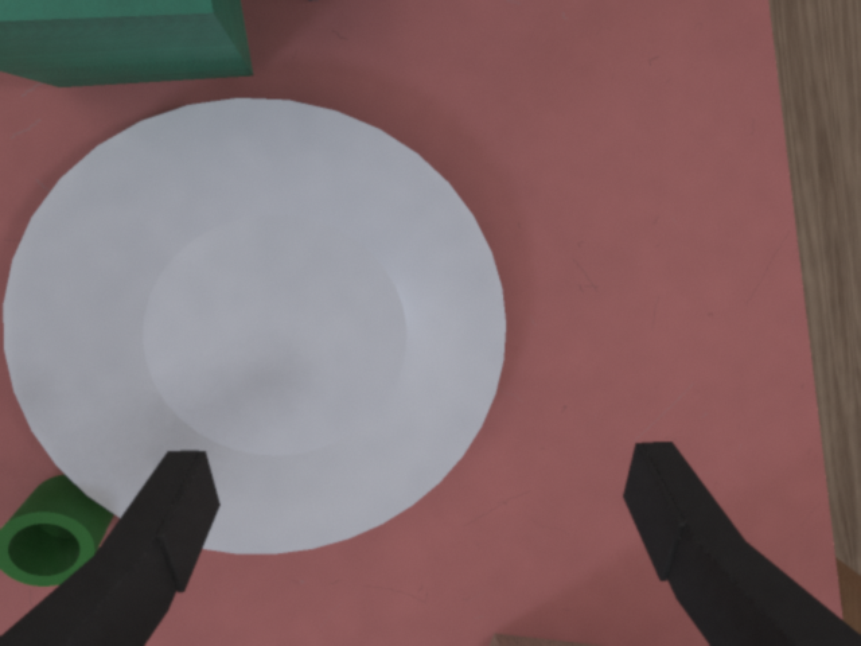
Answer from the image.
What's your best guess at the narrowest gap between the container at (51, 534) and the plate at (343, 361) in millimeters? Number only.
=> 5
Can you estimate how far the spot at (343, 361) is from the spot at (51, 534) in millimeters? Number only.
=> 134
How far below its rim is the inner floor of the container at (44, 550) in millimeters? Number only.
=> 20
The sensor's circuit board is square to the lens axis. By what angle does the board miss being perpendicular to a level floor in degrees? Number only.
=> 68
